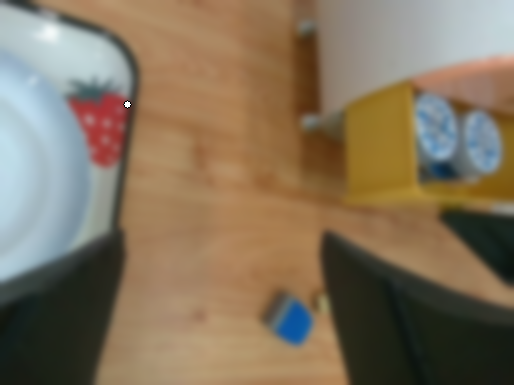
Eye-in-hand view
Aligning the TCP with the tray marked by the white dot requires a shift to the left.
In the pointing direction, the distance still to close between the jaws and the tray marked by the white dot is 0.202 m.
